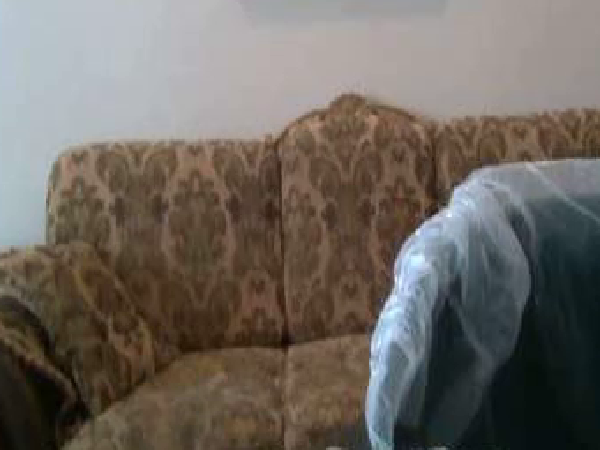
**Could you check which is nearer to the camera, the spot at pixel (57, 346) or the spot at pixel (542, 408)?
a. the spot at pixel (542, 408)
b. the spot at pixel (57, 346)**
a.

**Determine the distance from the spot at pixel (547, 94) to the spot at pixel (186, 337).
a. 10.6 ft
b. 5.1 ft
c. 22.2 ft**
b.

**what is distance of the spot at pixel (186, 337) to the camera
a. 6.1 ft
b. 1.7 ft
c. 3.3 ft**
a.

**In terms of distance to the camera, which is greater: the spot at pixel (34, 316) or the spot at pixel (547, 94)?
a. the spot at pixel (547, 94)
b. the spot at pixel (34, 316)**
a.

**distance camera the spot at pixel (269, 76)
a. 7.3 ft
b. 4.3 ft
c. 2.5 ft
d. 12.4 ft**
a.

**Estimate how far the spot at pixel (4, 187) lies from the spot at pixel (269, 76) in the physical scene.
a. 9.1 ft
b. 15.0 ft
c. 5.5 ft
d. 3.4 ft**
d.

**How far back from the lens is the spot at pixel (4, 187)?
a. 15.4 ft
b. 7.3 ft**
b.

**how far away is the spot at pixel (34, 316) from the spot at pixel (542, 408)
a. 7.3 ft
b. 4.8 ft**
b.

